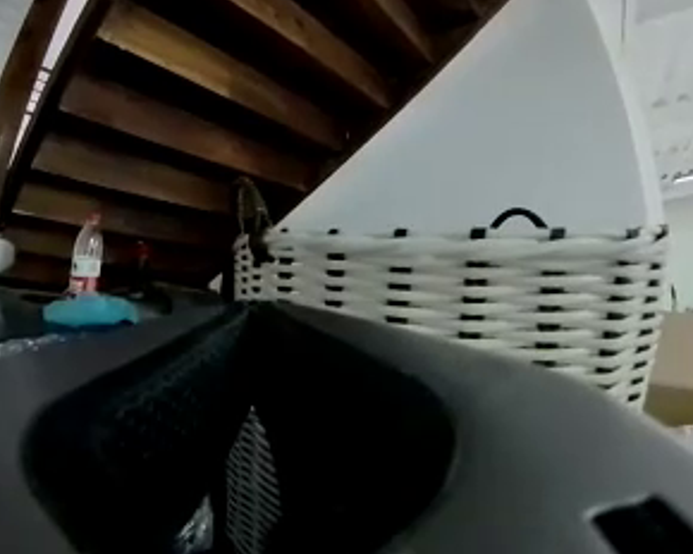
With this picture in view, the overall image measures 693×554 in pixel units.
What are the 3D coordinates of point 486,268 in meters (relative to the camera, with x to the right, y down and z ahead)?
(0.068, -0.002, 0.184)

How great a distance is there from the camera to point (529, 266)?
0.587 ft

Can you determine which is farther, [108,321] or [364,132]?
[364,132]

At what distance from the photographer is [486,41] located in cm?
127.4

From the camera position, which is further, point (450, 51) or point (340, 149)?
point (340, 149)

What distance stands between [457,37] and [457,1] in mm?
172

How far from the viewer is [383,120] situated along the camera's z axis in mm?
1536

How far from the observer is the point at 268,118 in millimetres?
1211

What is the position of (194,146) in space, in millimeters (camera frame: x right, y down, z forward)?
(-555, -459, 1194)

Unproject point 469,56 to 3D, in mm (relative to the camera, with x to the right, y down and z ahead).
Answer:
(559, -854, 1318)

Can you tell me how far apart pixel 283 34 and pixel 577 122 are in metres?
1.113

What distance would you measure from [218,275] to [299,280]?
2.044 metres

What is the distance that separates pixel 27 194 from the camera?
102.7 cm

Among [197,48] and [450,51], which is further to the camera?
[450,51]

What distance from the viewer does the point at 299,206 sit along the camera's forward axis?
1.827 metres

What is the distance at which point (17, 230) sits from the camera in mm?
1169

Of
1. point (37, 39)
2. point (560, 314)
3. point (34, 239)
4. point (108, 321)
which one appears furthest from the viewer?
point (34, 239)

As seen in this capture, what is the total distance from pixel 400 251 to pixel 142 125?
1.157 meters

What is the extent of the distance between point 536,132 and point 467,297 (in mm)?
1377

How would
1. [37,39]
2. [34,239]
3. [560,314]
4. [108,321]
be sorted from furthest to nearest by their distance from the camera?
[34,239], [37,39], [108,321], [560,314]

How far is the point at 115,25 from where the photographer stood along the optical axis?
25.54 inches

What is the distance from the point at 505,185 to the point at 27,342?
4.919 ft

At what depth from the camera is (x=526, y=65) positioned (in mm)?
1239
